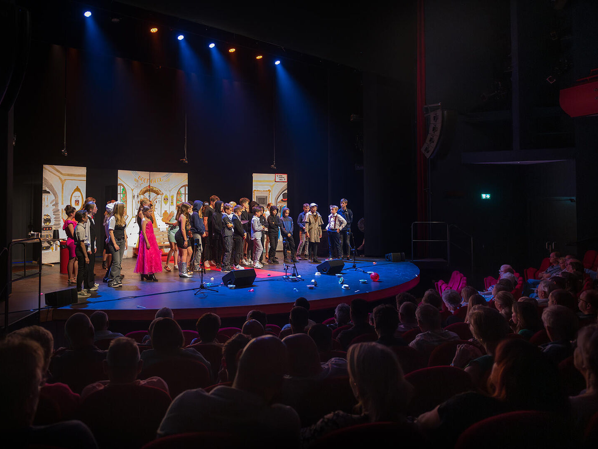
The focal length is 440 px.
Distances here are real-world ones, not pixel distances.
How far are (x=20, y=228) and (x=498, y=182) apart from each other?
1494cm

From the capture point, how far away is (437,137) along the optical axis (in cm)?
1342

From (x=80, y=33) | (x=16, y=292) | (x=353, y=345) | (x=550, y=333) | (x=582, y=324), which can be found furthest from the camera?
(x=80, y=33)

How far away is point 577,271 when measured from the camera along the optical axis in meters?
6.88

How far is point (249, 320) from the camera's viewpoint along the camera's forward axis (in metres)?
4.26

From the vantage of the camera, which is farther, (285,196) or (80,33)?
(285,196)

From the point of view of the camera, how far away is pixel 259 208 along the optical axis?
12.5 meters

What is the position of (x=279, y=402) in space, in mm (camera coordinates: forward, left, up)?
(2601, 113, -1046)

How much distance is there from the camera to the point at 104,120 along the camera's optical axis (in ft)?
43.8

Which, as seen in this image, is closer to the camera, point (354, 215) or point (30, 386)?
point (30, 386)

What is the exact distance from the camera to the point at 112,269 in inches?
338

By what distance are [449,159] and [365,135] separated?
2.90 metres

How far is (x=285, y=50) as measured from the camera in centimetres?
1411

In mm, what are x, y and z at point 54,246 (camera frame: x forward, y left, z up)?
(12928, 7156, -638)

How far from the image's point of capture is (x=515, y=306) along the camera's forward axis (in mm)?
4034

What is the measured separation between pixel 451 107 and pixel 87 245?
37.2ft

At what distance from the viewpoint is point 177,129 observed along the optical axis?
48.5ft

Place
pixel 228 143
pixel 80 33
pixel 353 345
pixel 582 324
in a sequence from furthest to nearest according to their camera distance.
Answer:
pixel 228 143
pixel 80 33
pixel 582 324
pixel 353 345

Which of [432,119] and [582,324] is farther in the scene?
[432,119]

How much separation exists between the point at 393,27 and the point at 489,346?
5.94 m

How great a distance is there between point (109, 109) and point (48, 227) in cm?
391

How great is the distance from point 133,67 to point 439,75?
31.5 feet

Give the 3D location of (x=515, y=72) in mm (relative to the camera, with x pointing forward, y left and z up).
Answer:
(13173, -6430, 4515)
